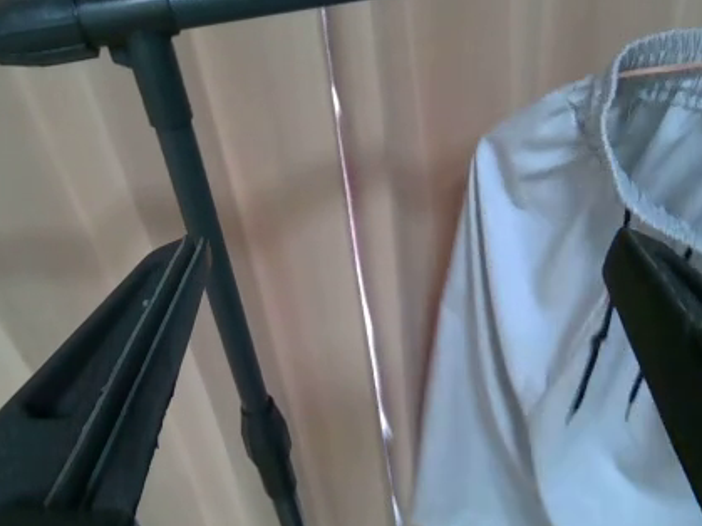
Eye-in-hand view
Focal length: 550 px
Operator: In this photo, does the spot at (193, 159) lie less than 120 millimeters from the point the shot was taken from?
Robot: Nope.
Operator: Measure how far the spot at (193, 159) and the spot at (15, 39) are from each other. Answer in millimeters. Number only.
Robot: 91
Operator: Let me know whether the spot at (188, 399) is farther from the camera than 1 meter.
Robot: Nope.
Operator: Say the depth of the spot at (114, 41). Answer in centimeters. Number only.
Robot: 25.7
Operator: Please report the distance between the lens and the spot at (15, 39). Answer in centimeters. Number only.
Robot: 24.7
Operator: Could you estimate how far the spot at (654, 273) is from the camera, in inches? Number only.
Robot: 5.2
